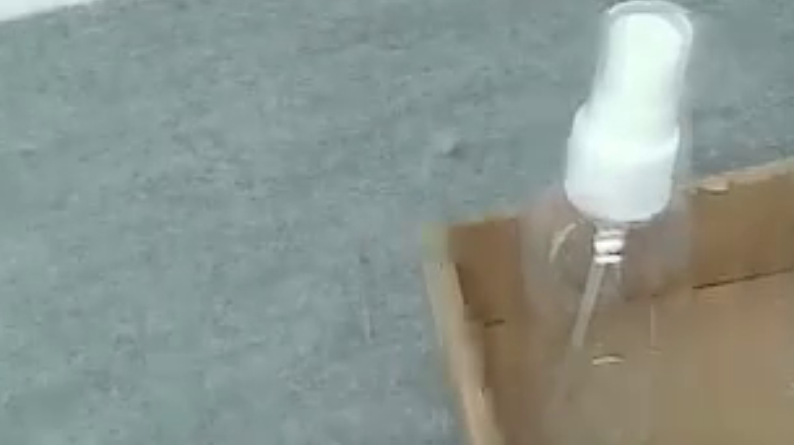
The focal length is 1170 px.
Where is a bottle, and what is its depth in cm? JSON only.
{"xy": [607, 238], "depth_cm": 26.5}
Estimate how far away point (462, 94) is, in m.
0.443
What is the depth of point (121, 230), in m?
0.409
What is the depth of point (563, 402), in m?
0.356
